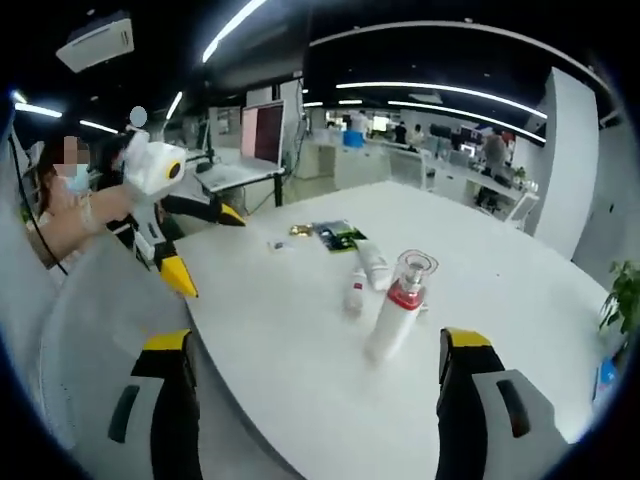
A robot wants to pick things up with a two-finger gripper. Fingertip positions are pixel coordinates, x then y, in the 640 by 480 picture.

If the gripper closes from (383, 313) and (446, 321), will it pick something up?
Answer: No

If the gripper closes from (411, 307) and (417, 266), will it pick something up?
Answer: Yes

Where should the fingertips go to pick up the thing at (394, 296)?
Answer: [[381, 275], [435, 294]]

